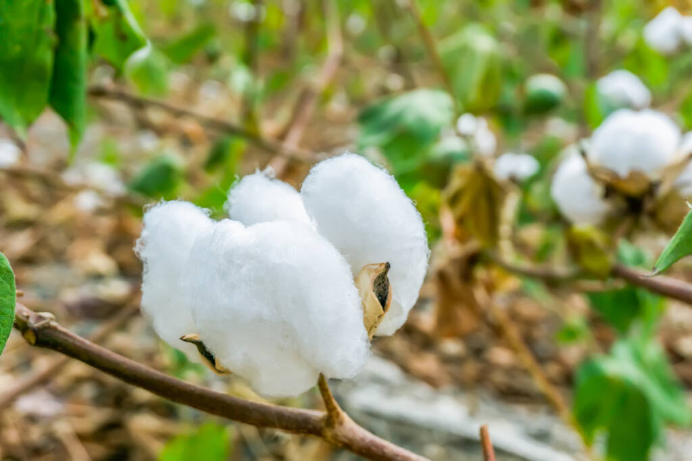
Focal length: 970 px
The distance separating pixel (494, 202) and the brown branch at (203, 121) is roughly 0.14m.
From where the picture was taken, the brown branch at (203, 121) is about 0.39m away.
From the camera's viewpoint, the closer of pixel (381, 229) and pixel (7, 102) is pixel (381, 229).
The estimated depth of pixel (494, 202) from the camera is 0.31m.
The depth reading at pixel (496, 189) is 0.31m.
